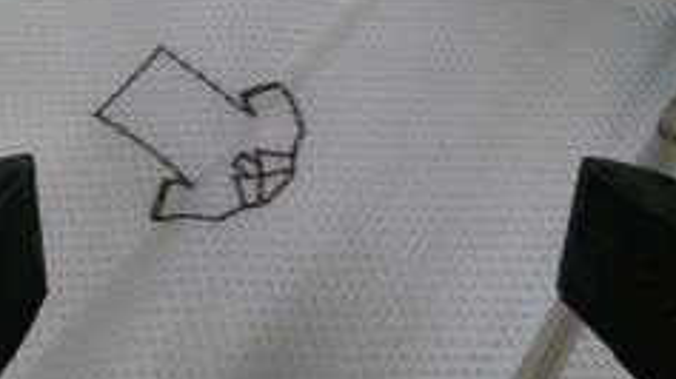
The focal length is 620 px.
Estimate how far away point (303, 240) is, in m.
0.19
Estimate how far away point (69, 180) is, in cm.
19.7
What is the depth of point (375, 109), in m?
0.21
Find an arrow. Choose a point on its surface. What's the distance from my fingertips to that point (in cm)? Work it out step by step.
Where the fingertips would meet: pixel (315, 196), depth ≈ 11.2 cm
Arrow: pixel (223, 138), depth ≈ 20.4 cm
Forward = object depth - fingertip depth = 20.4 - 11.2 = 9.2 cm
Right of the fingertips ≈ -2.2 cm
Down from the fingertips ≈ -1.8 cm
Total distance = √(forward² + right² + down²) = √(9.2² + (-2.2)² + (-1.8)²) = 9.6 cm
